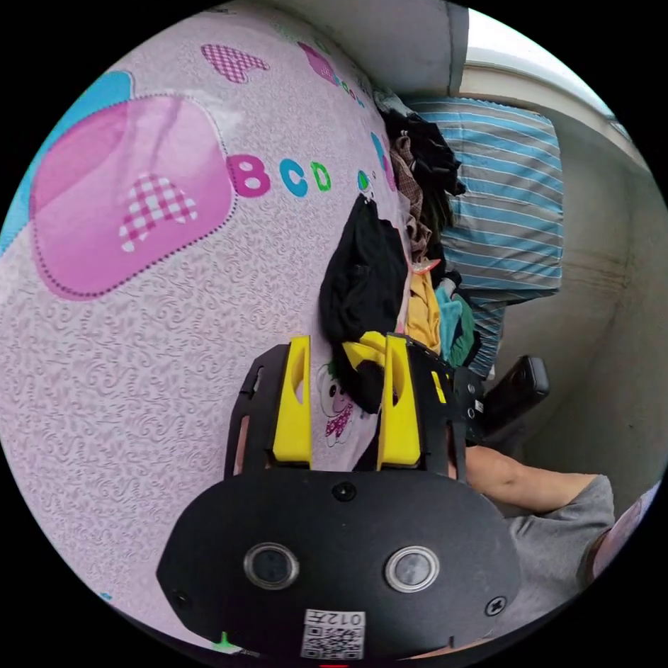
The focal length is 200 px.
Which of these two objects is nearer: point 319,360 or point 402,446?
point 402,446

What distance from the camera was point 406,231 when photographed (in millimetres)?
757

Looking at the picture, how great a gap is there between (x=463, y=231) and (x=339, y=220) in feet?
4.10

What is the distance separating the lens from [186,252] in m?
0.12

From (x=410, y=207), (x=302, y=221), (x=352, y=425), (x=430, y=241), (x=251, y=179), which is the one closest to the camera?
(x=251, y=179)

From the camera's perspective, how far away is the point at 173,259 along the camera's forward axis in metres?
0.11

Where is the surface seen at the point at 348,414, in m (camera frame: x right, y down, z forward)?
(0.026, 0.148, 0.348)

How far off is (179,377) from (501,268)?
1714 mm

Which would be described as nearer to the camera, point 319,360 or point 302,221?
point 302,221

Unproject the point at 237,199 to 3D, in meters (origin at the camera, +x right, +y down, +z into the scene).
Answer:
(-0.087, -0.122, 0.145)

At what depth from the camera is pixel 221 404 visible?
147mm

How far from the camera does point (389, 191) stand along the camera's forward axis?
59.6 centimetres

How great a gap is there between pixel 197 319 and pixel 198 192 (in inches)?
4.06

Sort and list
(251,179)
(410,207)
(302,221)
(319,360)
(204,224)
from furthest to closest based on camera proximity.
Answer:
(410,207) → (319,360) → (302,221) → (251,179) → (204,224)

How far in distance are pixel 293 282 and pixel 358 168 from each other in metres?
0.37

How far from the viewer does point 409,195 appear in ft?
2.33

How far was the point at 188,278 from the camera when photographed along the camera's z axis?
0.12m

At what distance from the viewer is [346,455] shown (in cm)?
35.6

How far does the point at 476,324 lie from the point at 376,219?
1.71 m

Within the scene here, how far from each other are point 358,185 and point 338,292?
28.2cm

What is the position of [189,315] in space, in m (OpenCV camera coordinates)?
(-0.106, -0.014, 0.123)

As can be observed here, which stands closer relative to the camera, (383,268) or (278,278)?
(278,278)

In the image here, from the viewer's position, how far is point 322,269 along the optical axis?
0.27 m
